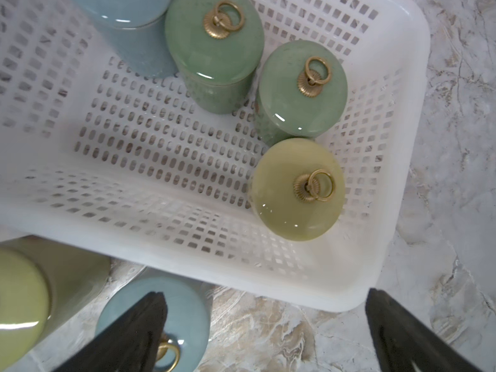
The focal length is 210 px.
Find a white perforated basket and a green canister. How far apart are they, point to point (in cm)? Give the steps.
White perforated basket: at (103, 165), depth ≈ 22.8 cm
Green canister: at (213, 21), depth ≈ 16.2 cm
Gap across the image ≈ 16.6 cm
Depth gap = 22.8 − 16.2 = 6.6 cm
Straight-line distance = √(gap across the image² + depth gap²) = √(16.6² + 6.6²) = 17.9 cm
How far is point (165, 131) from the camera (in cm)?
24.7
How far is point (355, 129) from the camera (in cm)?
23.4
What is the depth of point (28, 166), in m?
0.178
